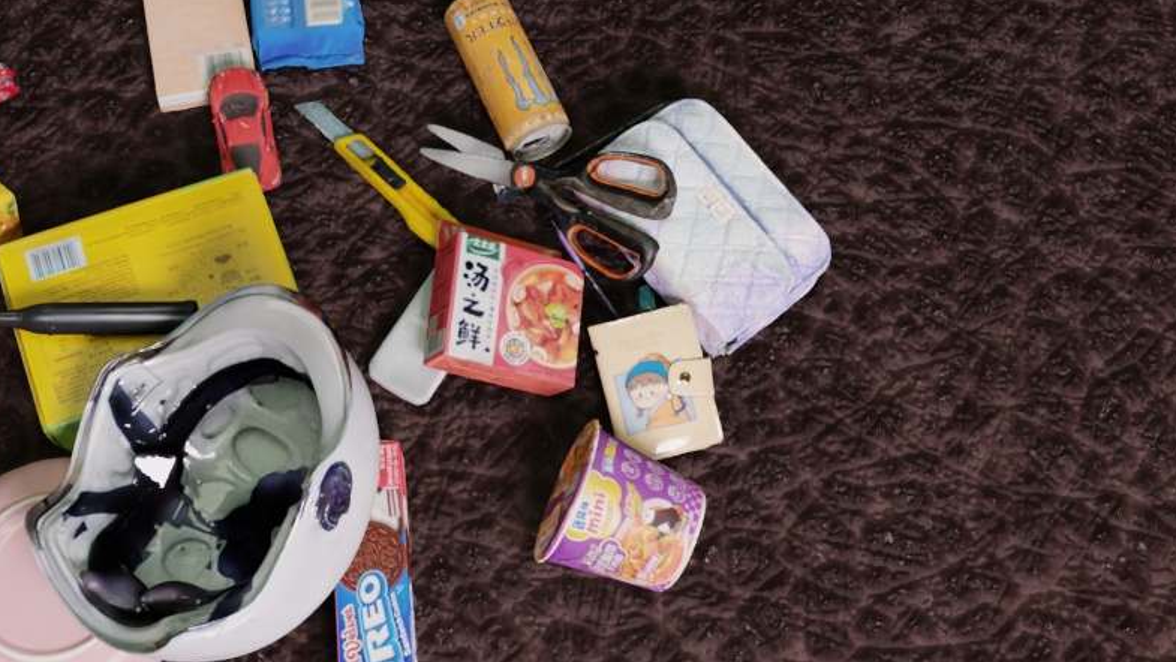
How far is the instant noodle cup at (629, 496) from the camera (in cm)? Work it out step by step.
Opposite edges: (554, 485), (697, 542)
Actual span ≈ 11.4 cm
Apparent span = √((697 − 554)² + (542 − 485)²) = 154 px
Focal length ≈ 1370 px
Distance from the camera = focal length × actual span ÷ apparent span = 1370 × 11.4 ÷ 154 = 101.4 cm
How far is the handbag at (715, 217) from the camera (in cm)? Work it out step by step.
Opposite edges: (623, 130), (784, 313)
Actual span ≈ 19.7 cm
Apparent span = √((784 − 623)² + (313 − 130)²) = 244 px
Distance from the camera = focal length × actual span ÷ apparent span = 1370 × 19.7 ÷ 244 = 110.6 cm
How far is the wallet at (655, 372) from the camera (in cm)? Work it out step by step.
Opposite edges: (641, 313), (677, 456)
Actual span ≈ 11.5 cm
Apparent span = √((677 − 641)² + (456 − 313)²) = 147 px
Distance from the camera = focal length × actual span ÷ apparent span = 1370 × 11.5 ÷ 147 = 107.2 cm
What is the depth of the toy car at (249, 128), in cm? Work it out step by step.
Opposite edges: (241, 66), (263, 190)
Actual span ≈ 10.4 cm
Apparent span = √((263 − 241)² + (190 − 66)²) = 126 px
Distance from the camera = focal length × actual span ÷ apparent span = 1370 × 10.4 ÷ 126 = 113.1 cm
